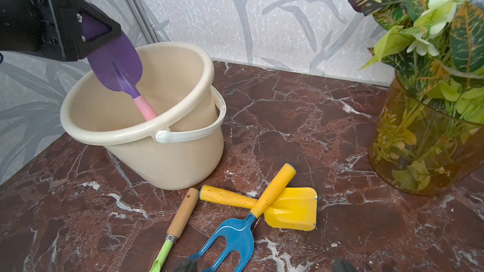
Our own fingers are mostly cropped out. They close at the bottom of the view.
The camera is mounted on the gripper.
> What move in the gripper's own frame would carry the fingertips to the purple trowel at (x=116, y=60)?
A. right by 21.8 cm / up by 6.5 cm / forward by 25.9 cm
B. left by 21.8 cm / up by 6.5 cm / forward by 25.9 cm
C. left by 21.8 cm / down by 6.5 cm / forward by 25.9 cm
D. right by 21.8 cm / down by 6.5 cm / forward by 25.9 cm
B
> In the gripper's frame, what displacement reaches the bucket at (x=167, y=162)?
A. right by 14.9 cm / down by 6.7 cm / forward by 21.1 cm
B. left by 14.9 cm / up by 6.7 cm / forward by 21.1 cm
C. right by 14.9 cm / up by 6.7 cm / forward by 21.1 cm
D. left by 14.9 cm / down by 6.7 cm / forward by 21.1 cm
D
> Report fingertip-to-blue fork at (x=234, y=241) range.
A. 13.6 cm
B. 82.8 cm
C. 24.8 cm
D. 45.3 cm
C
